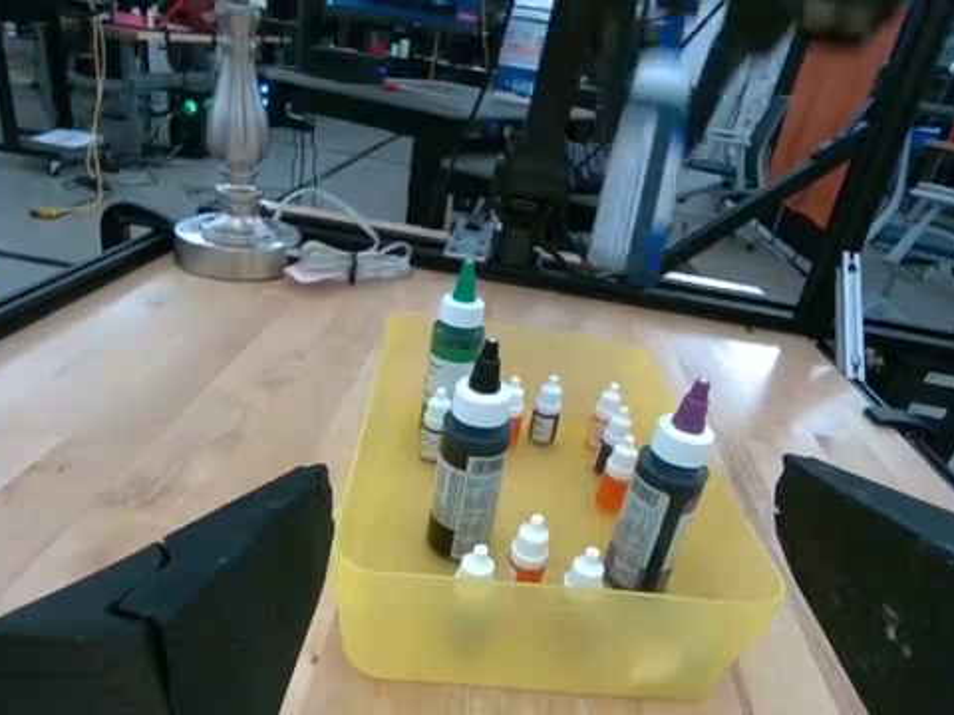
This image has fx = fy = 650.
Which side of the fingers is the bottles seen at (483, 447) on, and how far over?
I'd say 1.3 centimeters to the left.
how far in front of the tool tip is the bottles seen at (483, 447), along the approach
17.2 centimeters.
